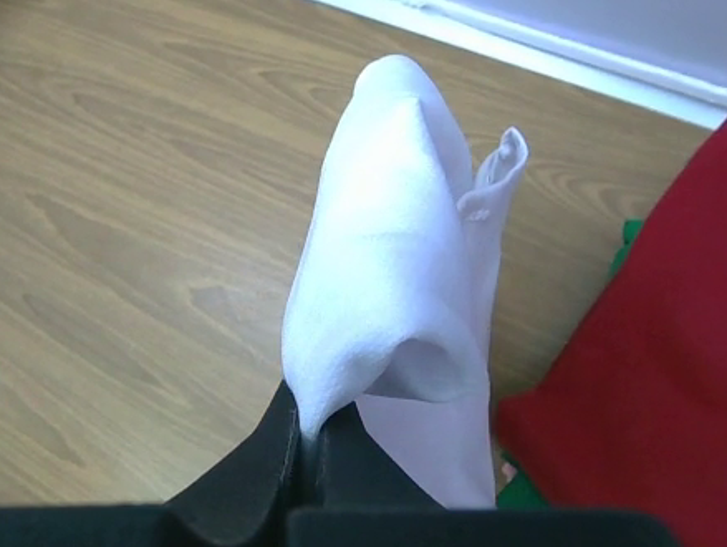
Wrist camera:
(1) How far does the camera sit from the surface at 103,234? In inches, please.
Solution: 20.1 inches
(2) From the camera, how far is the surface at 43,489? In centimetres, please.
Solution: 47.1 centimetres
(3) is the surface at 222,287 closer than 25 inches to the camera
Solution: Yes
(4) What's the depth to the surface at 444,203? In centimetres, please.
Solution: 12.8 centimetres
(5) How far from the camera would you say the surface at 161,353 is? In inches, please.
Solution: 18.5 inches
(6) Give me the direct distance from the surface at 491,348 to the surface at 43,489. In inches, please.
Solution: 13.6 inches
